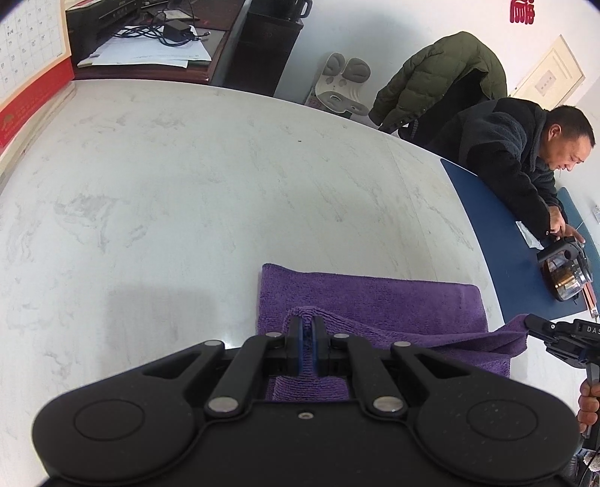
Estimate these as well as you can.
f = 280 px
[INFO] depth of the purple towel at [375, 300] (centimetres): 28.7
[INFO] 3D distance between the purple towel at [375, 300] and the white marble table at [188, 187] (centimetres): 23.1
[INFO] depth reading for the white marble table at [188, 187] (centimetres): 26.9
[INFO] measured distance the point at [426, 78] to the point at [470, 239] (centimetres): 79.7
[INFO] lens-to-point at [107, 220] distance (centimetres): 21.5
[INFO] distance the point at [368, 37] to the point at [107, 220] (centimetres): 192.4
